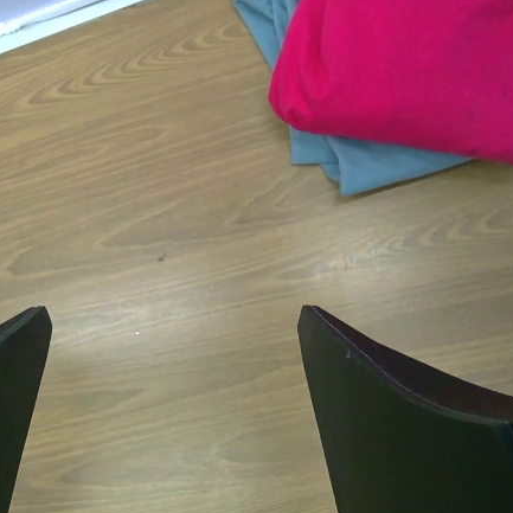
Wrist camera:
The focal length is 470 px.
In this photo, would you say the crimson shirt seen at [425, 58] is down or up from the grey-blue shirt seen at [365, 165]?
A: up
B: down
A
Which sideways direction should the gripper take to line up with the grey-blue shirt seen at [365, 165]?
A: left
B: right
B
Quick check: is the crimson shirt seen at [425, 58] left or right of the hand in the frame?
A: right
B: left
A
